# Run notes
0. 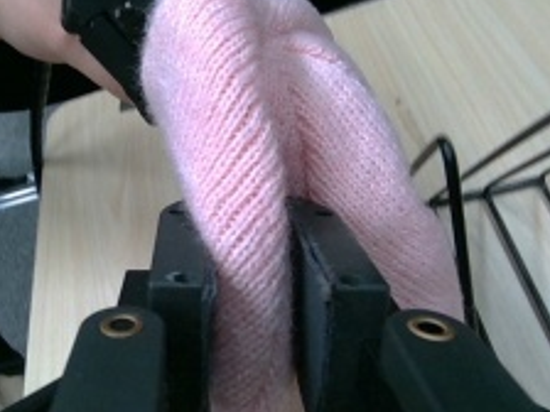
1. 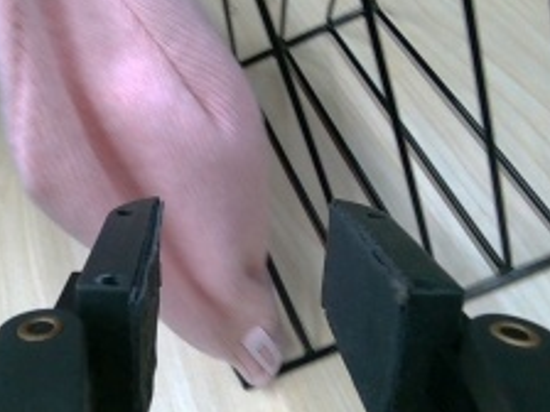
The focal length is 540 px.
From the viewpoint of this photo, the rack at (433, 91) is 31.0 cm away.
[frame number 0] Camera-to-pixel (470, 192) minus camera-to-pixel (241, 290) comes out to 25.4 cm.
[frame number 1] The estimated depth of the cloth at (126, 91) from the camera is 13.6 cm.
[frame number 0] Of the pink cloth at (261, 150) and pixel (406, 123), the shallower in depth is the pink cloth at (261, 150).
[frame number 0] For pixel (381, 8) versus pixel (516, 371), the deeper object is pixel (381, 8).
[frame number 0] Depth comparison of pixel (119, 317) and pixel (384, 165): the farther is pixel (384, 165).
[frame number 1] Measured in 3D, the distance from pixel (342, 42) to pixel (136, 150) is 22.2 cm.
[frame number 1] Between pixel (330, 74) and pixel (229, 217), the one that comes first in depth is pixel (229, 217).
